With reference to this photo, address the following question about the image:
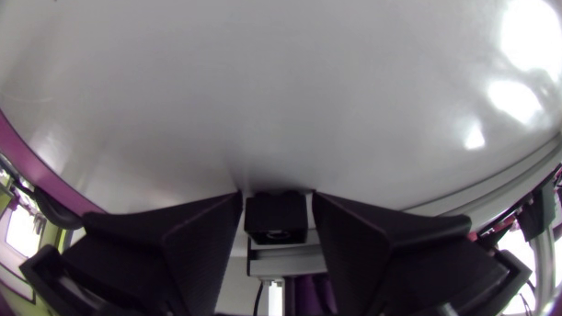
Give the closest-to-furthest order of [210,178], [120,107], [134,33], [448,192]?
1. [134,33]
2. [120,107]
3. [210,178]
4. [448,192]

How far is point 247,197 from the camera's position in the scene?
0.11 m

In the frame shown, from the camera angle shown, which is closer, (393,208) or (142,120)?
(142,120)

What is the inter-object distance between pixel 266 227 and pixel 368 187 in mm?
63

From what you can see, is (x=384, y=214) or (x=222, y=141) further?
(x=222, y=141)

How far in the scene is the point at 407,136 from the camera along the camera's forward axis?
81 mm

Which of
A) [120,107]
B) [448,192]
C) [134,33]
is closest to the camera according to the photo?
[134,33]

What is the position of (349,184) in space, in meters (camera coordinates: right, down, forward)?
(0.038, 0.015, 0.112)

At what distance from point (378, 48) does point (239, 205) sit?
9.3 centimetres

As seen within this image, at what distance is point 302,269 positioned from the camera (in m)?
0.16

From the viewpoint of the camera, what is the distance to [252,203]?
0.11m

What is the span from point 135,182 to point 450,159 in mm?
201

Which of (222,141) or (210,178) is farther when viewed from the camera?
(210,178)

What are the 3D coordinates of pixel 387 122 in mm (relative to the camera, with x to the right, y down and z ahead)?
(42, -13, 74)

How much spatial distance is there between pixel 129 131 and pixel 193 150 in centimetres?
3.3

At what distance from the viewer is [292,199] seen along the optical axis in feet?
0.36

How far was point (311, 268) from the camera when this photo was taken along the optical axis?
156mm

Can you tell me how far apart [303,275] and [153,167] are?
0.14 meters

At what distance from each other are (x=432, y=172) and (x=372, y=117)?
0.245ft

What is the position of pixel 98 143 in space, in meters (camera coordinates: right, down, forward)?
(-0.101, -0.005, 0.083)

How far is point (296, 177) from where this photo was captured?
105mm

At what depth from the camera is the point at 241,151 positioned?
87 mm

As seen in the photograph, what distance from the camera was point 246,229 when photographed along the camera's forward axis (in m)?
0.10
